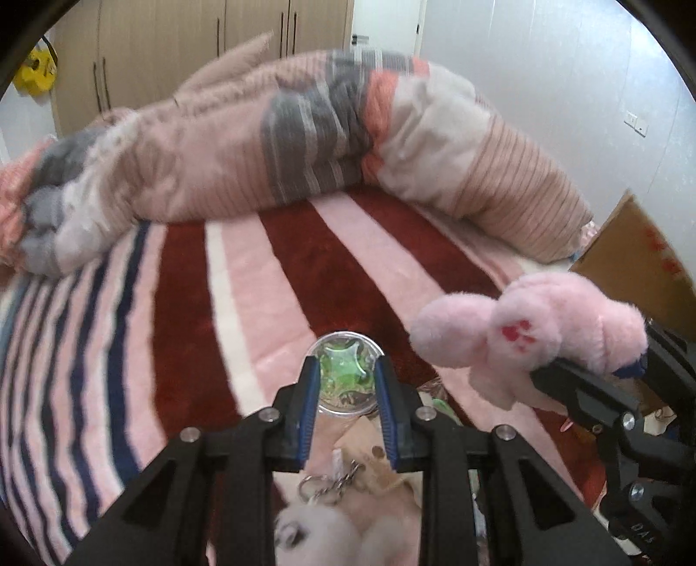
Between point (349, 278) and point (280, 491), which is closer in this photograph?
point (280, 491)

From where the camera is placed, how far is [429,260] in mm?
294

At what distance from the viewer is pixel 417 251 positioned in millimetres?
303

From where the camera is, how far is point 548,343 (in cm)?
7.3

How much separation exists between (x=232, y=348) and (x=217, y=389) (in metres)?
0.039

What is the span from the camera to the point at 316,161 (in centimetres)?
32.7

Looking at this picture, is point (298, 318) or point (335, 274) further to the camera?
point (335, 274)

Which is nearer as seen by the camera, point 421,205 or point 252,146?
point 252,146

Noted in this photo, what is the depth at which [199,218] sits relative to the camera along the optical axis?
344 mm

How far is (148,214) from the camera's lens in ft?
1.151

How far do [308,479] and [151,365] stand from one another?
17.1 centimetres

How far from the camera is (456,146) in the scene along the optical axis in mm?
259

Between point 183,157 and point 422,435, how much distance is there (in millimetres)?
426

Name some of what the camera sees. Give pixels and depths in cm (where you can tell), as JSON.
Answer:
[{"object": "white plush keychain", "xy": [317, 528]}, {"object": "bed", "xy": [182, 313], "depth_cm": 23.5}, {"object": "clear round capsule", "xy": [346, 375]}, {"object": "rumpled striped duvet", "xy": [304, 139], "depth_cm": 28.7}]

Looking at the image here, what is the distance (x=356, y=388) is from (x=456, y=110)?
12.81 inches

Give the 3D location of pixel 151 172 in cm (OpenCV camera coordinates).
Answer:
(-32.0, -20.0, 31.6)

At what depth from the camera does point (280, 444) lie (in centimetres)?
7.0

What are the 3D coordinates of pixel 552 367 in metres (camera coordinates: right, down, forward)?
(0.077, 0.027, 0.075)
